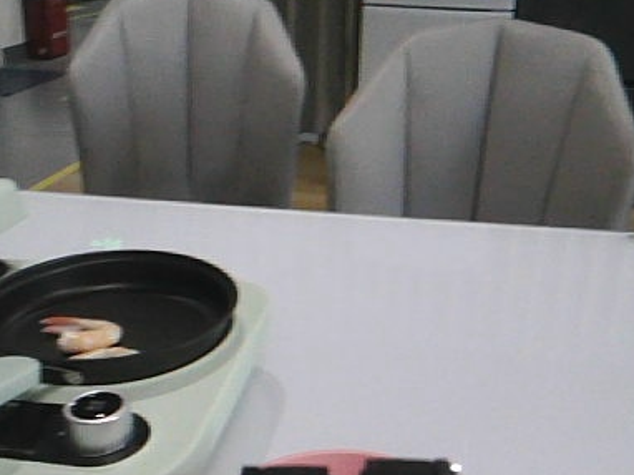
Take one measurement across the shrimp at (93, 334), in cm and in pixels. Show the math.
Actual span ≈ 3.8 cm
Edges: (57, 334), (121, 334)
Span in pixels = 121 - 57 = 64 px
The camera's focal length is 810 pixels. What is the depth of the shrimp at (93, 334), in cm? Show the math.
Distance = focal length × actual span / span in pixels = 810 × 3.8 / 64 = 48.1 cm
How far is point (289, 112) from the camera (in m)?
1.710
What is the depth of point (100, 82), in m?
1.707
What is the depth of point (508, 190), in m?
1.340
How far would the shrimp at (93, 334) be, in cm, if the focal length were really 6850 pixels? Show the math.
Distance = focal length × actual span / span in pixels = 6850 × 3.8 / 64 = 406.7 cm
